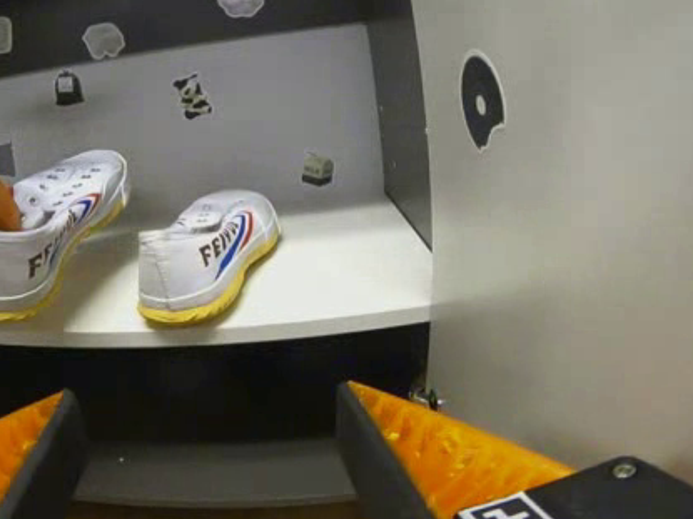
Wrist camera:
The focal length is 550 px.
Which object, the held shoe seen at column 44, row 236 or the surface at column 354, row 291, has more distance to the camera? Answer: the surface at column 354, row 291
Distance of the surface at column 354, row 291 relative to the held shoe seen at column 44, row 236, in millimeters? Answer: 227 mm
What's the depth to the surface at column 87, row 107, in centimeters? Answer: 53 cm
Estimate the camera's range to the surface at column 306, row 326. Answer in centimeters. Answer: 36 cm
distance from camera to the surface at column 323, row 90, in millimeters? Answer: 573 mm
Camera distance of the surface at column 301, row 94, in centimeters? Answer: 57 cm
